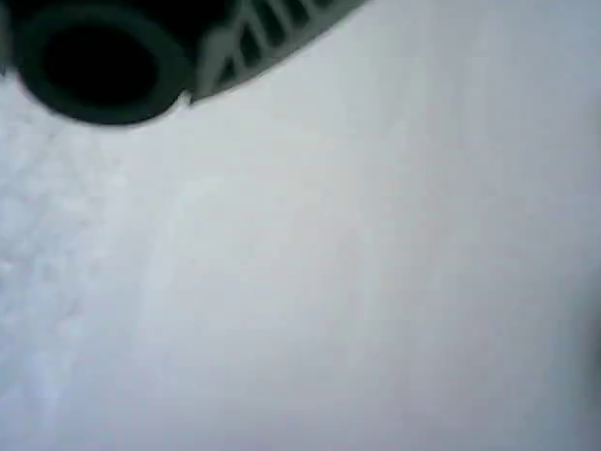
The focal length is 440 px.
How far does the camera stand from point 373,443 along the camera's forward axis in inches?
10.58

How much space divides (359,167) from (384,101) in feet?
0.121

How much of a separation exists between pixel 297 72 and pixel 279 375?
0.174 metres

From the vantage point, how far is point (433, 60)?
0.226m

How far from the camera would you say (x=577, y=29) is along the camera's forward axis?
0.221 m

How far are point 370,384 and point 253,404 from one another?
0.072 meters

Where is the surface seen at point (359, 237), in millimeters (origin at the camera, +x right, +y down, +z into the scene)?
(33, 7, 246)

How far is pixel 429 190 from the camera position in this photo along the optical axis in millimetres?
239

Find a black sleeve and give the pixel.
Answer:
[99, 66]

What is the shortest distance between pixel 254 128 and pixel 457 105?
0.353 feet

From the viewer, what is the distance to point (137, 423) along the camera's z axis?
0.274 meters

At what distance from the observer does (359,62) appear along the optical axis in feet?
0.747

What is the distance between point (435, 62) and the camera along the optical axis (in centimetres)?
22.6

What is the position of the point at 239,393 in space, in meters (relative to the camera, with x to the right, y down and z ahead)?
(-0.037, 0.102, 0.268)

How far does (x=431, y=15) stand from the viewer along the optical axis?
22.3 centimetres
